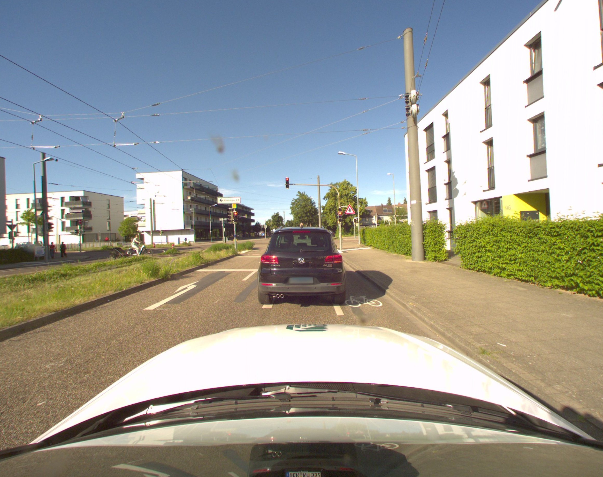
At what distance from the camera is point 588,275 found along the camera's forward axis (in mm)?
4657

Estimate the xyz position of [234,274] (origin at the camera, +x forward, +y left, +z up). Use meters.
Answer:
(9.31, 2.48, -1.28)

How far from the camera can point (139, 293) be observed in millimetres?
6585

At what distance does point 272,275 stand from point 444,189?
14.3m

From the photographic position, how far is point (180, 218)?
56.7 meters

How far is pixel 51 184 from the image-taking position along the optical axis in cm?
2438

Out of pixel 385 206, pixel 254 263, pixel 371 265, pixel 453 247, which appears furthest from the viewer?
pixel 385 206

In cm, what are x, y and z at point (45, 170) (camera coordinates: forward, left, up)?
(2413, 2472, 646)

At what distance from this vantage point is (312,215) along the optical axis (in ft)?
226

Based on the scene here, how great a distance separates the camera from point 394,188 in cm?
3108

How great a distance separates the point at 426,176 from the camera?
57.1ft

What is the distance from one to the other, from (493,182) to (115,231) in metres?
82.6

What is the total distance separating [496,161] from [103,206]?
80.7 meters

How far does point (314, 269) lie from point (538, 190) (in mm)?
10384

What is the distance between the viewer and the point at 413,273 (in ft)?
25.7

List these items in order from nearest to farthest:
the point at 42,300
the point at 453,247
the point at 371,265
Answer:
the point at 42,300 → the point at 453,247 → the point at 371,265

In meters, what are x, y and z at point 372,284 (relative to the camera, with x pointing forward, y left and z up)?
(7.15, -2.01, -1.28)

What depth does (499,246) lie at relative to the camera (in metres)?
6.76

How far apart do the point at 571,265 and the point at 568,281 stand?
311 millimetres

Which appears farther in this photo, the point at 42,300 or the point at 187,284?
the point at 187,284

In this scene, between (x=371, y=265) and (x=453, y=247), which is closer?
(x=453, y=247)

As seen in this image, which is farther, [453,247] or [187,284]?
[453,247]

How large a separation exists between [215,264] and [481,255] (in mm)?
10622
